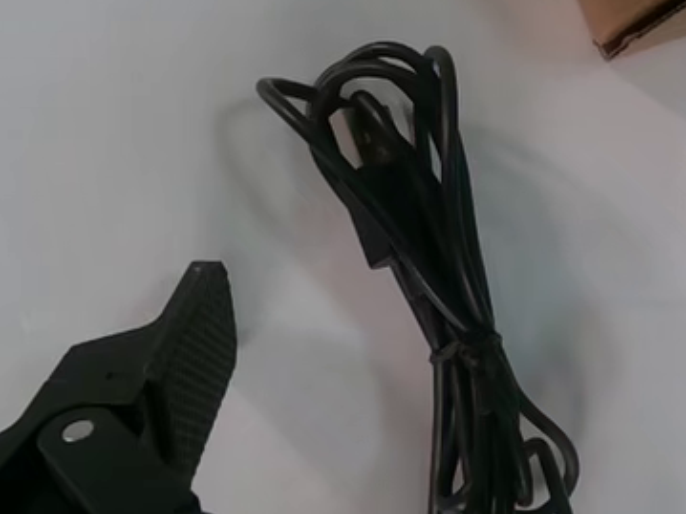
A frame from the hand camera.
the surface at column 323, row 333 depth (from camera) - 166 mm
lens-to-surface at column 396, row 8 distance - 179 mm
camera depth of the surface at column 20, row 96 - 158 mm
3D distance between the surface at column 396, row 8 and the surface at column 211, row 444 - 97 mm
camera-to-surface at column 444, row 83 distance - 164 mm
viewer distance to the surface at column 681, row 272 - 188 mm
the surface at column 211, row 444 depth from viewpoint - 158 mm
